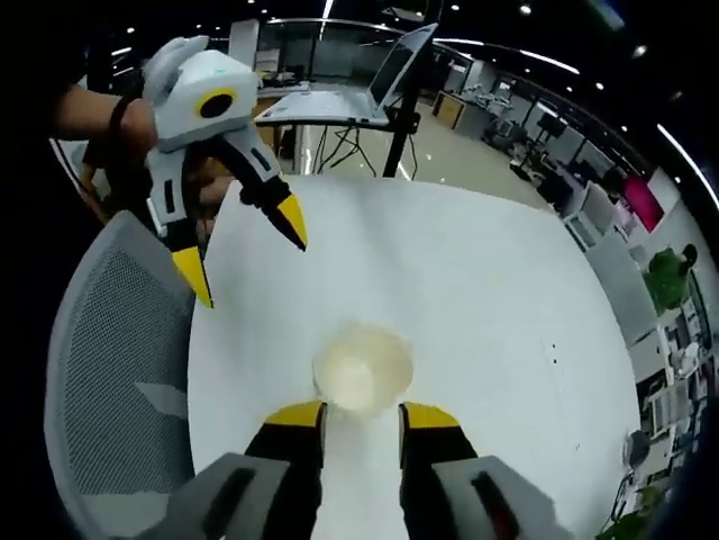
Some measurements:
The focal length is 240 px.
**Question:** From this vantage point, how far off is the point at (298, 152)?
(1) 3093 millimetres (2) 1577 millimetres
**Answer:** 2

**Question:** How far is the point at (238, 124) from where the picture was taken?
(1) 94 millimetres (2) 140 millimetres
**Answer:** 2

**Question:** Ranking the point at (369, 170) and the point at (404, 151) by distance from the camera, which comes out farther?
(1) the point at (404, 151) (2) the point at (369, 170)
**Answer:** 1

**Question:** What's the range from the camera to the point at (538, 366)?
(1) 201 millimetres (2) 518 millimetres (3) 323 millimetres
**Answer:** 3

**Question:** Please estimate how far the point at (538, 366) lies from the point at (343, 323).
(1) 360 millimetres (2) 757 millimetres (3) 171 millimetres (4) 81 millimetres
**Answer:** 1

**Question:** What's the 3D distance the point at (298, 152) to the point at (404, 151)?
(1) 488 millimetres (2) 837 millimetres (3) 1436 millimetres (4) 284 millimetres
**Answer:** 3

